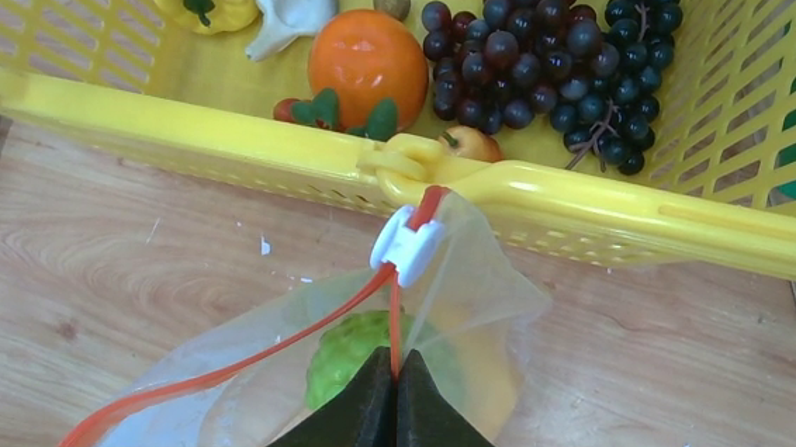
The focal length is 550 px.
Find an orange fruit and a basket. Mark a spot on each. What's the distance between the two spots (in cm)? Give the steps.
Orange fruit: at (366, 56), depth ≈ 35.1 cm
Basket: at (754, 183), depth ≈ 22.4 cm
Difference in the image plane ≈ 20.3 cm
Depth difference = 35.1 - 22.4 = 12.7 cm
Distance = √(difference in the image plane² + depth difference²) = √(20.3² + 12.7²) = 23.9 cm
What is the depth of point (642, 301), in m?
0.38
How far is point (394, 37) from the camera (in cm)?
35.7
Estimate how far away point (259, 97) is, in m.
0.42
